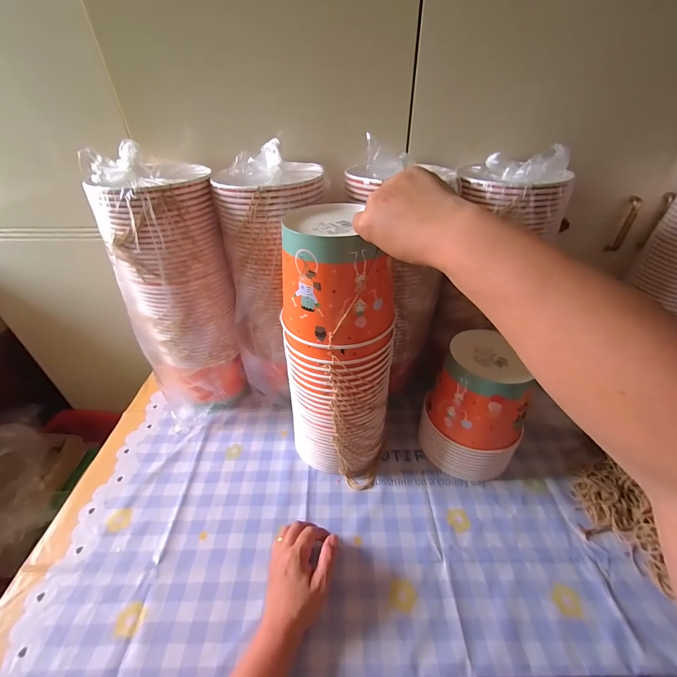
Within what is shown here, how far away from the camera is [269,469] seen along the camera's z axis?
58.1 centimetres

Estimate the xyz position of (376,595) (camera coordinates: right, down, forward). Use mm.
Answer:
(51, 344, 431)

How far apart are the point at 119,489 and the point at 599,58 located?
113.2 cm

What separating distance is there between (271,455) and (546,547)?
0.463 metres

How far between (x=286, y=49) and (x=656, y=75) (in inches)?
24.48

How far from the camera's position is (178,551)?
47.1cm

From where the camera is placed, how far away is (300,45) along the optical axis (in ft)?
1.851

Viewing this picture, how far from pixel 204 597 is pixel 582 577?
0.520 metres

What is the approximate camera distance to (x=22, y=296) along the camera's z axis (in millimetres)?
855

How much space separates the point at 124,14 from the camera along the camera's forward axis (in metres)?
0.468

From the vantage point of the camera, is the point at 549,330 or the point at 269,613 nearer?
the point at 549,330

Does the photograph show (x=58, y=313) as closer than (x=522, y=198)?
No

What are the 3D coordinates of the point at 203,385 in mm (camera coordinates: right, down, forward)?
(-264, 92, 630)

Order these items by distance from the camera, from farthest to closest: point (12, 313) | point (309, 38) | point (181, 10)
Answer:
1. point (12, 313)
2. point (309, 38)
3. point (181, 10)

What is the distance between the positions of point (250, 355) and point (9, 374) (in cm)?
74.2

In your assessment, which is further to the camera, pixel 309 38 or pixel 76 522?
pixel 309 38

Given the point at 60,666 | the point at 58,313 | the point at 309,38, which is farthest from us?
the point at 58,313

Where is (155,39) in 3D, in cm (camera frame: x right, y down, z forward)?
(-28.6, -46.6, 50.2)

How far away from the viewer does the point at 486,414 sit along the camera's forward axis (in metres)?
0.478

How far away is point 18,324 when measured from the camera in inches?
34.08

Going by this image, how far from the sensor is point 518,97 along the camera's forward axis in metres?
0.625

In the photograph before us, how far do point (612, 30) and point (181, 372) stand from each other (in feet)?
3.181

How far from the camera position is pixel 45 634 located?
1.292 feet
